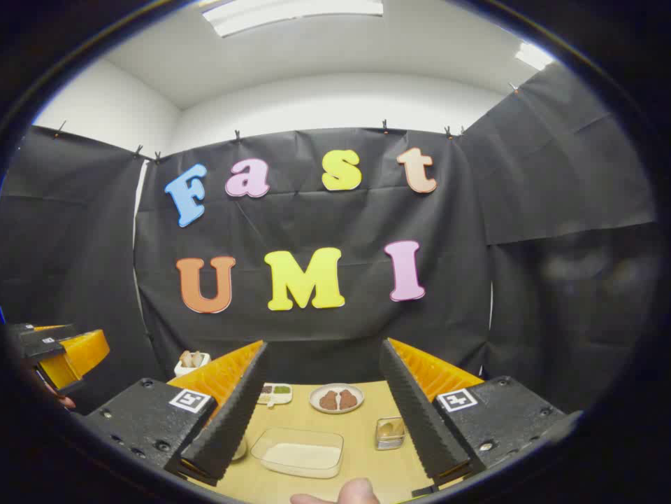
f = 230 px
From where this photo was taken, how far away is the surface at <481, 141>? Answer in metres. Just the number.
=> 0.921
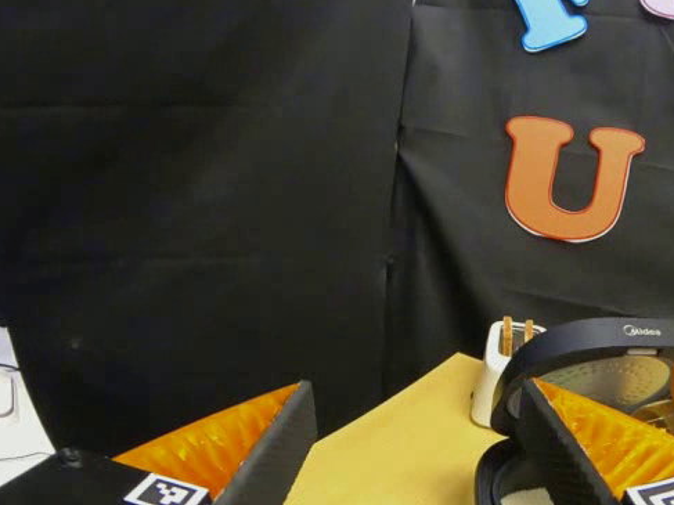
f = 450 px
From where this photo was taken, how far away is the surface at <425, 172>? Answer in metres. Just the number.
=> 1.004
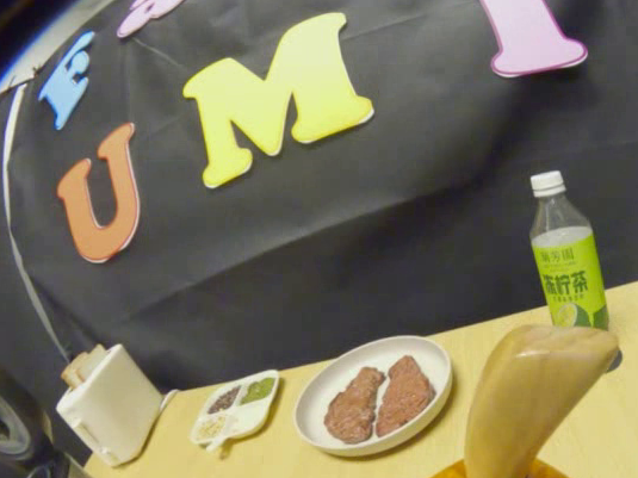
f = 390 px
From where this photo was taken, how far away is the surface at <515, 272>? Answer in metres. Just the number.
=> 0.574
